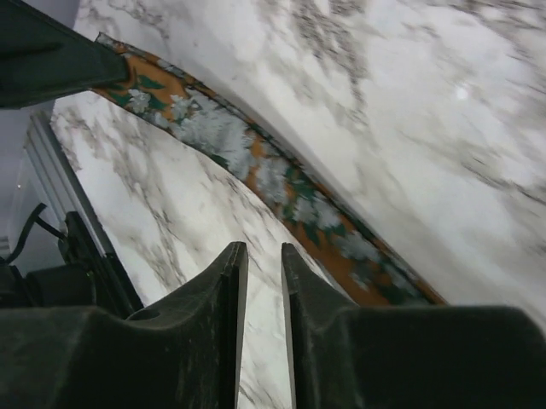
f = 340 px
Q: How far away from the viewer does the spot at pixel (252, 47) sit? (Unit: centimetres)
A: 22.8
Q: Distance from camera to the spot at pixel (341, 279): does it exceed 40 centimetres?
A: nope
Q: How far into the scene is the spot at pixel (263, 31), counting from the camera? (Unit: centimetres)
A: 22.2
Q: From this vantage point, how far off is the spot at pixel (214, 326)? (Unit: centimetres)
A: 7.7
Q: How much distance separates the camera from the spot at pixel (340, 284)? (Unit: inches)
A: 7.0
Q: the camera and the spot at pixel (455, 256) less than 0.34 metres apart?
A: yep
